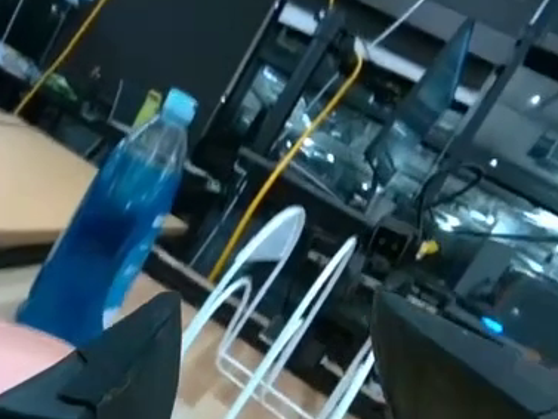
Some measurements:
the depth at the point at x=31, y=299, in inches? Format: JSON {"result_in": 17.7}
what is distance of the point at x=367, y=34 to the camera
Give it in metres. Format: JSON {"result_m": 3.156}
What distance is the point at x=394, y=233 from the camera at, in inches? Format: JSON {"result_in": 25.0}
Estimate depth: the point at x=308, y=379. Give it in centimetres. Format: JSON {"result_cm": 75.0}
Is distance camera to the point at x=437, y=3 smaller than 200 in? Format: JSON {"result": true}
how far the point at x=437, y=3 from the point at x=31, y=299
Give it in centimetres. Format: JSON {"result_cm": 316.5}
